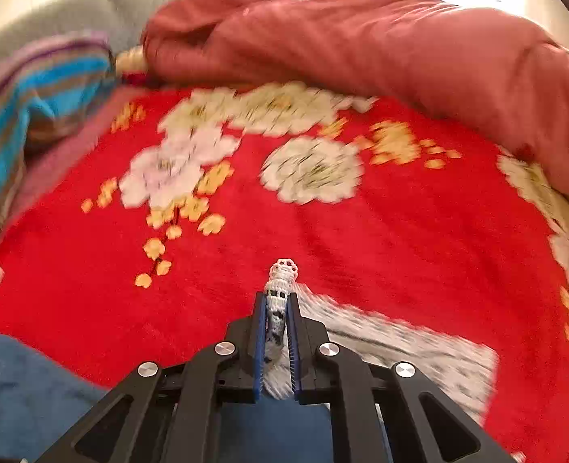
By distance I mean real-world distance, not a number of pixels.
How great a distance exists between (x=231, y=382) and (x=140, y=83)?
76.6 centimetres

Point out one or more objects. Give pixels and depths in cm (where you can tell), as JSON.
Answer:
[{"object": "rolled pink-red quilt", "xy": [400, 54], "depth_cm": 27.6}, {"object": "striped blue pillow", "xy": [15, 126]}, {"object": "white lace hem", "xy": [283, 274]}, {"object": "grey headboard cushion", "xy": [56, 21]}]

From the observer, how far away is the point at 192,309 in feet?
0.541

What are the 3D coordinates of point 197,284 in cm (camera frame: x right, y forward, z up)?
(-6.6, 17.8, -4.0)

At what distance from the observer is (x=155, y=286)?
6.99 inches

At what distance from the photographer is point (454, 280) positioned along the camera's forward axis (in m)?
0.164

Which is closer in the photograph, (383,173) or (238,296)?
(238,296)

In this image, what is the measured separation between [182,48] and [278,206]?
579 millimetres

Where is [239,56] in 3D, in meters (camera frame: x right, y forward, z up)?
(-0.089, 0.414, 0.363)

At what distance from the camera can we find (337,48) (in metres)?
0.320

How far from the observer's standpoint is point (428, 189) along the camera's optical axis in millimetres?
225

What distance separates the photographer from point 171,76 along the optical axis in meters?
0.496

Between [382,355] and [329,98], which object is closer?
[382,355]

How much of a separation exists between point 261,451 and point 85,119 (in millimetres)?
684

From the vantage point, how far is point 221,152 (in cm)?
28.1

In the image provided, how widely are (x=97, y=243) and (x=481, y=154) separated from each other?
0.492 metres

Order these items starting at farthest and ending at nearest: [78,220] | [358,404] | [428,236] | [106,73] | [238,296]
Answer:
[106,73]
[78,220]
[428,236]
[238,296]
[358,404]

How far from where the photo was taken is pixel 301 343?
0.274 feet
